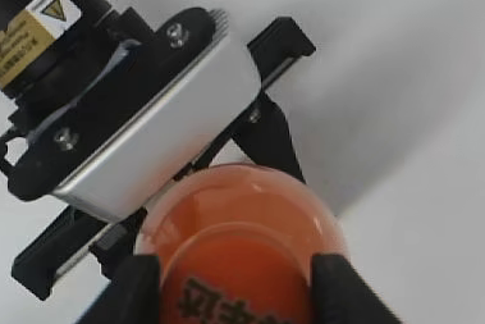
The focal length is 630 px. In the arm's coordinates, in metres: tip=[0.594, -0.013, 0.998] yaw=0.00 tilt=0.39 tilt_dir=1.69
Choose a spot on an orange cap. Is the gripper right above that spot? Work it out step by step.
Orange cap: pixel (237, 315)
Spot straight below the gripper: (237, 303)
Error right in the picture ~ 0.000 m
Error up in the picture ~ 0.001 m
Picture right, in the arm's axes = (cos(yaw), sin(yaw)) = (cos(0.00), sin(0.00)) = (1.000, 0.000)
Picture up, in the arm's axes = (-sin(yaw), cos(yaw)) = (0.000, 1.000)
Move = error right * picture right + error up * picture up = 0.000 * (1.000, 0.000) + 0.001 * (0.000, 1.000) = (0.000, 0.001) m
Goal = tip + move = (0.594, -0.013) + (0.000, 0.001) = (0.594, -0.012) m
Distance to move = sqrt(0.000**2 + 0.001**2) = 0.001 m
Lined up (within 0.02 m)? 0.001 < 0.02, so yes
